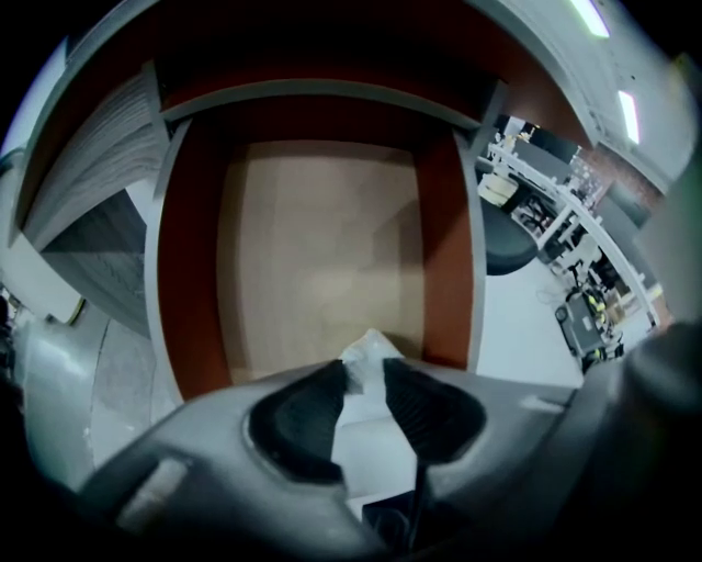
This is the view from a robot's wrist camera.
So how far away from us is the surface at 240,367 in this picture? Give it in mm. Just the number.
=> 110
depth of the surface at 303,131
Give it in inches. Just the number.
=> 4.2
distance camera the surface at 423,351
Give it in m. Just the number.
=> 0.141
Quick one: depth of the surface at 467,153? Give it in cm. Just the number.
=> 8.7
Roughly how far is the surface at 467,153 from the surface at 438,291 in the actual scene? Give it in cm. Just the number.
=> 10.7
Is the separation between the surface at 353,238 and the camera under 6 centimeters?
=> No
